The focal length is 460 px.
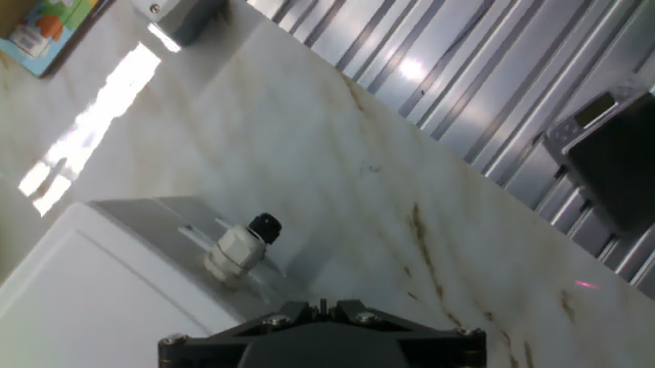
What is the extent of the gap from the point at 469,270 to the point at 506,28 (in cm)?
24.2

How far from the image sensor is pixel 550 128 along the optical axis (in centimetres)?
45.0

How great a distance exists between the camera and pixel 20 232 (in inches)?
17.88

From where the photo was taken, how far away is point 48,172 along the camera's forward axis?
17.92 inches

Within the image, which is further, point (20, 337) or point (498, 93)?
point (498, 93)

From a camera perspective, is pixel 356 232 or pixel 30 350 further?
pixel 356 232

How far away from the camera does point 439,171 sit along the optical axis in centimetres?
45.3

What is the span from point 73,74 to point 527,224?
468 millimetres

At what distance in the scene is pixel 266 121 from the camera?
0.455 metres

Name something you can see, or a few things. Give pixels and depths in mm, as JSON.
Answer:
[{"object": "knob", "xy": [237, 248], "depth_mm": 286}]

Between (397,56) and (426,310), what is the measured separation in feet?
0.823

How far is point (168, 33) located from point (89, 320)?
0.857 feet

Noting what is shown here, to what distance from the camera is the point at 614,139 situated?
442 millimetres

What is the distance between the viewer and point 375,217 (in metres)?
0.453

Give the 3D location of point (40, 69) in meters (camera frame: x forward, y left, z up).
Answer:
(0.448, 0.280, 0.107)

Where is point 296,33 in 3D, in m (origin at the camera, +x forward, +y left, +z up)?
(0.460, 0.034, 0.146)

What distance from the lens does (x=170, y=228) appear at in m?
0.310
